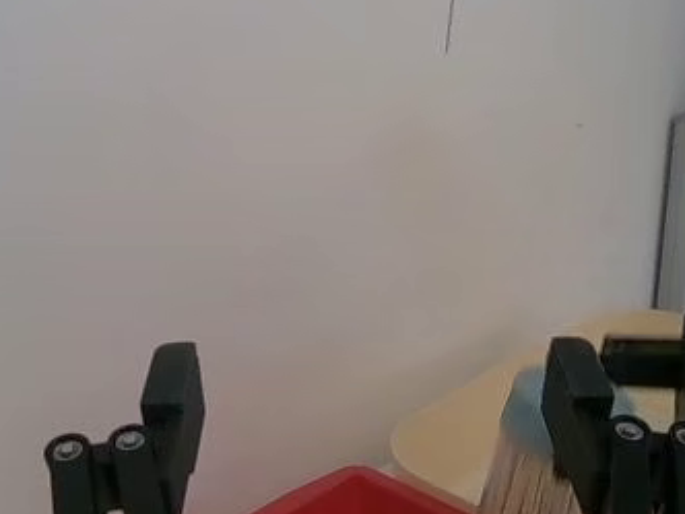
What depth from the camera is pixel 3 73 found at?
35.6 cm

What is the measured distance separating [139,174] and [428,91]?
0.264 meters

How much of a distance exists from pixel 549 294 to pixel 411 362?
230 millimetres

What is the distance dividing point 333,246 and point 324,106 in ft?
0.307

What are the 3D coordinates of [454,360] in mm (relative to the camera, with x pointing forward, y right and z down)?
(700, 98, 89)

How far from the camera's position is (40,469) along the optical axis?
392 mm

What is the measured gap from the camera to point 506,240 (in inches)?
28.77

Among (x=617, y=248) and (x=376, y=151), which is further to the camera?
(x=617, y=248)

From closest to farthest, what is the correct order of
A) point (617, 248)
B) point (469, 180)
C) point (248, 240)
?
point (248, 240) → point (469, 180) → point (617, 248)

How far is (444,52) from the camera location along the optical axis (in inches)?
24.19

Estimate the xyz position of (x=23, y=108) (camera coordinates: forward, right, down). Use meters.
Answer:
(0.366, -0.141, -0.066)

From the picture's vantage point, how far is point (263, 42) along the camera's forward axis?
0.470 meters

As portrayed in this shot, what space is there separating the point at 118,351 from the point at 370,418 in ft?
0.804

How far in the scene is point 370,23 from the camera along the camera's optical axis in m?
0.540

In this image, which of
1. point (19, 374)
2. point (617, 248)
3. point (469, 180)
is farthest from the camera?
point (617, 248)

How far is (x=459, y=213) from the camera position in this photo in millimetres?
668

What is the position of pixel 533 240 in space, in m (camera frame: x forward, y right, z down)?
(0.769, 0.182, -0.015)

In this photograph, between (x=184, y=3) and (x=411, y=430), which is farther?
(x=411, y=430)

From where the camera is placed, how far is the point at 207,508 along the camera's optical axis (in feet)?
1.593

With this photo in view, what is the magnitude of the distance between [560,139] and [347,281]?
316mm

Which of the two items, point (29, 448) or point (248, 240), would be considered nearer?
point (29, 448)

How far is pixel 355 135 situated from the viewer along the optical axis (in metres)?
0.551

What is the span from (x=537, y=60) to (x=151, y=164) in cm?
41.9
